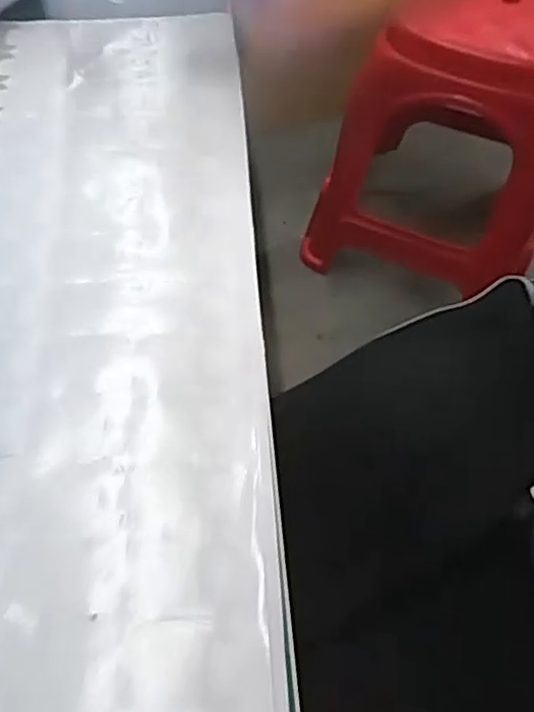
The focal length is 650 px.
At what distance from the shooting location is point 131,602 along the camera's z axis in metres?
0.20

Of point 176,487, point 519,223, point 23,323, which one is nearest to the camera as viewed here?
point 176,487

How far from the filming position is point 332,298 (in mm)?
1173

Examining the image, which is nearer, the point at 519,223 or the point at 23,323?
the point at 23,323

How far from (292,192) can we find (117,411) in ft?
3.52

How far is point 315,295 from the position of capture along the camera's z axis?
45.95 inches

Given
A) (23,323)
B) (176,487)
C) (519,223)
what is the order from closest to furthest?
(176,487) → (23,323) → (519,223)

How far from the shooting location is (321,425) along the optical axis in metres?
0.39

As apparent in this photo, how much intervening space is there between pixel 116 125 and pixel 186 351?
0.14 m

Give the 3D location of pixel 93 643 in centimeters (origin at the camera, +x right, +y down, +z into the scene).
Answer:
(-5.4, 8.7, 19.2)

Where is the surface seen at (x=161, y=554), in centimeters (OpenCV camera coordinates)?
(-3.6, 6.3, 20.6)

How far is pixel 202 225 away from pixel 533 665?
10.49 inches

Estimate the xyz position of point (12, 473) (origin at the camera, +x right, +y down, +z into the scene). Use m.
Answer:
(-0.089, 0.041, 0.215)

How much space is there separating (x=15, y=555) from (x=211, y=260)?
0.14 meters

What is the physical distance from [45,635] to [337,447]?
0.744ft

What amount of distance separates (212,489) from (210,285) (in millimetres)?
86

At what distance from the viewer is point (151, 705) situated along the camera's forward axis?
7.24 inches

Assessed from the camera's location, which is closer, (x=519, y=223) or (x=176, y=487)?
(x=176, y=487)

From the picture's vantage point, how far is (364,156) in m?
1.06

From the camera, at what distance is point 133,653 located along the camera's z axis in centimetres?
19.1

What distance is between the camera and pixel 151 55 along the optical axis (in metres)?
0.34

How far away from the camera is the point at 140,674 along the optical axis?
188 mm
